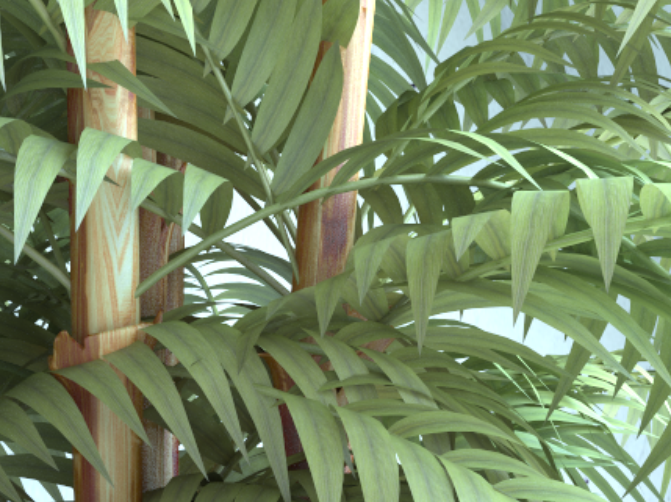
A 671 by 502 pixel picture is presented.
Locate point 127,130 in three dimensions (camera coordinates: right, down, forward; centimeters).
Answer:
(-7, -4, 51)

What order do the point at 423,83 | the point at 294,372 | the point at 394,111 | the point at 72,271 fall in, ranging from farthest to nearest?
1. the point at 423,83
2. the point at 394,111
3. the point at 72,271
4. the point at 294,372

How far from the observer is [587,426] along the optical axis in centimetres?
72

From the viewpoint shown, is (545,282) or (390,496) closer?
(390,496)

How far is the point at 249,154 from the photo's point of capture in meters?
0.54

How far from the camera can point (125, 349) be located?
503 mm

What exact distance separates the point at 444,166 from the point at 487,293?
67 mm

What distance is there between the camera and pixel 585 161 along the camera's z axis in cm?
52

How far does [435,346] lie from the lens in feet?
1.98

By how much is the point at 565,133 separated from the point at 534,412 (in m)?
0.15

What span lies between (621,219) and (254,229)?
1.40 m

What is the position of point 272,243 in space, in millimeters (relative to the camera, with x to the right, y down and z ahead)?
(-77, -10, 1770)

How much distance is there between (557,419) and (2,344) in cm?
27

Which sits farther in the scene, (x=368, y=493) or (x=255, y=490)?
(x=255, y=490)

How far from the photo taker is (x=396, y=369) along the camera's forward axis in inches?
19.4

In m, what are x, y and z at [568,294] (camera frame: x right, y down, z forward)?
(0.08, 0.02, 0.50)

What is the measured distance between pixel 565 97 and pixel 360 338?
0.65 feet

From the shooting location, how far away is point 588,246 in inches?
23.8

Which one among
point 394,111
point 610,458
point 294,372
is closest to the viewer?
point 294,372

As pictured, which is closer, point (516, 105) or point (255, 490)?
point (255, 490)

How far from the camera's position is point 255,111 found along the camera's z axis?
612 millimetres

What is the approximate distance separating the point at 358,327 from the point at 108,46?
0.14 m

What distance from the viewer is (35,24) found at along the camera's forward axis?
1.69 feet
